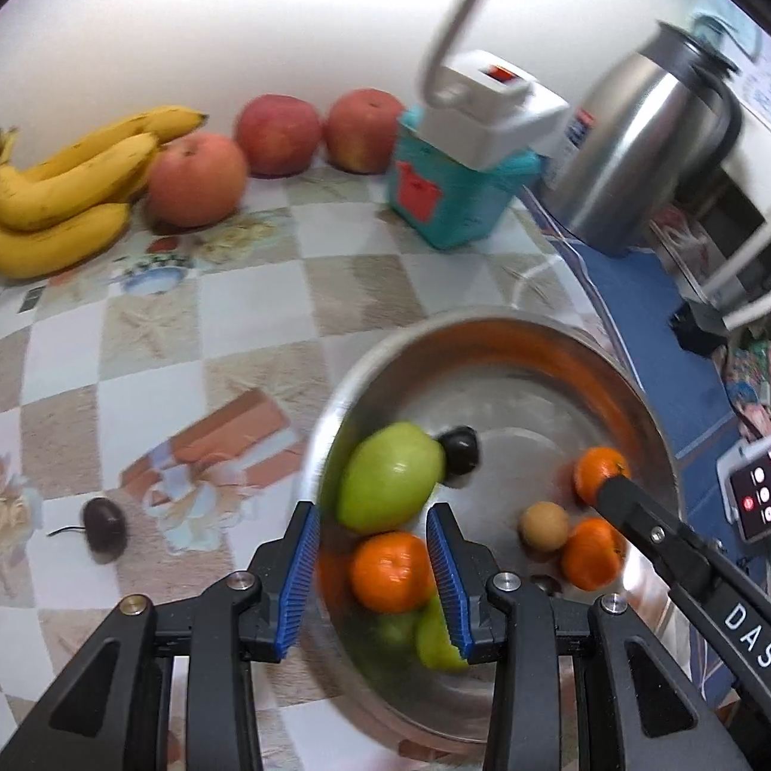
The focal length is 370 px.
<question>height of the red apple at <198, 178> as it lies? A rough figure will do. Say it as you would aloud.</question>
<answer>Fifty-seven millimetres.</answer>
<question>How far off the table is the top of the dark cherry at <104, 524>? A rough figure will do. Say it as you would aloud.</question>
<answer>Eighteen millimetres.</answer>
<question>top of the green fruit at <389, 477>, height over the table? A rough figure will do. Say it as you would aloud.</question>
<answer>Thirty-three millimetres.</answer>
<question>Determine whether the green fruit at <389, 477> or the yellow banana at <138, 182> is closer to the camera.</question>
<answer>The green fruit.</answer>
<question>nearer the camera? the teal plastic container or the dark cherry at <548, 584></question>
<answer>The dark cherry.</answer>
